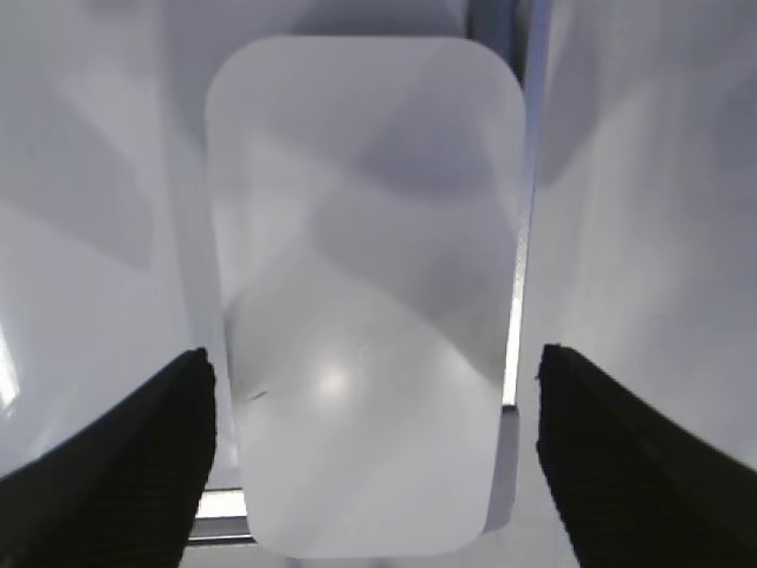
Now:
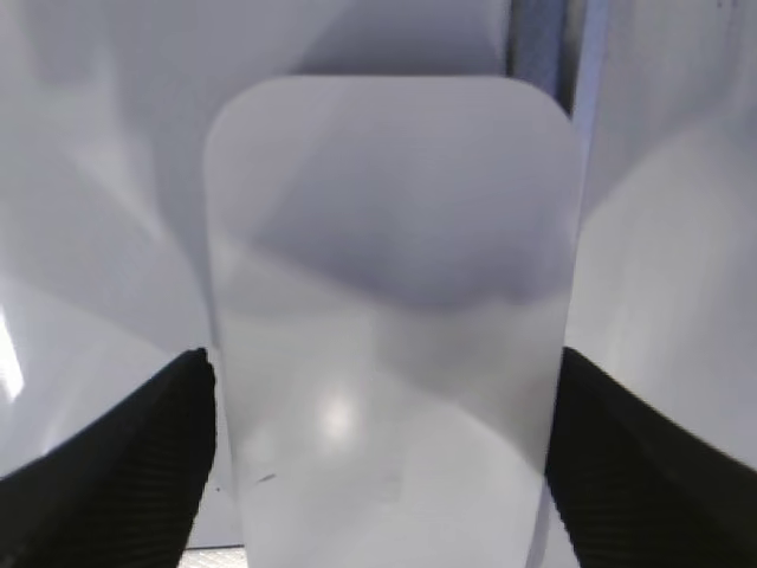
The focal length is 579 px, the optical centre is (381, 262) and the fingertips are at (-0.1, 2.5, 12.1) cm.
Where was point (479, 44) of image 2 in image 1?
[443, 14]
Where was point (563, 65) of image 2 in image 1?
[516, 35]
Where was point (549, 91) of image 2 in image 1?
[504, 57]
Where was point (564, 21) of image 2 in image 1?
[515, 2]
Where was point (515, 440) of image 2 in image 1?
[477, 359]
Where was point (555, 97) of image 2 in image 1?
[506, 60]
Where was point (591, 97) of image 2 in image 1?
[541, 62]
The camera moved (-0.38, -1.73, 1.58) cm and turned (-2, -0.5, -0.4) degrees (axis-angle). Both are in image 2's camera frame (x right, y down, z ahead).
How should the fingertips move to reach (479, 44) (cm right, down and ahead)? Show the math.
Match in image 1: (443, 14)
Lens distortion: small
With the camera's turn undone = (443, 14) rotated by (2, 0.5, 0.4) degrees = (451, -10)
Shift in y = -10 - 44 = -54 px
Pixels from centre = -10 - 262 = -272 px
Depth = (focal length · move down - pixels from centre · move ahead) / shift = (579 · (-1.73) - (-272) · 1.58) / (-54) = (-1001.67 - (-429.76)) / (-54) = -571.91 / (-54) = 10.6 cm
Right of the camera = (x - centre x) · depth / focal length = (479 - 381) · 10.6 / 579 = 1.8 cm
Down from the camera = (y - centre y) · depth / focal length = (44 - 262) · 10.6 / 579 = -4.0 cm
Offset = (right, down, depth) - fingertips = (1.8, -4.0, 10.6) - (-0.1, 2.5, 12.1) = (1.9, -6.5, -1.5) cm
If I closed now, would that point be between the fingertips? no
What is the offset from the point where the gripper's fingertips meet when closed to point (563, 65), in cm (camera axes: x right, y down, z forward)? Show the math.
Match in image 1: (516, 35)
Lens distortion: small
With the camera's turn undone = (516, 35) rotated by (2, 0.5, 0.4) degrees = (525, 12)
Shift in y = 12 - 65 = -53 px
Pixels from centre = 12 - 262 = -250 px
Depth = (focal length · move down - pixels from centre · move ahead) / shift = (579 · (-1.73) - (-250) · 1.58) / (-53) = (-1001.67 - (-395)) / (-53) = -606.67 / (-53) = 11.4 cm
Right of the camera = (x - centre x) · depth / focal length = (563 - 381) · 11.4 / 579 = 3.6 cm
Down from the camera = (y - centre y) · depth / focal length = (65 - 262) · 11.4 / 579 = -3.9 cm
Offset = (right, down, depth) - fingertips = (3.6, -3.9, 11.4) - (-0.1, 2.5, 12.1) = (3.7, -6.4, -0.7) cm
If I closed now, would that point be between the fingertips? no
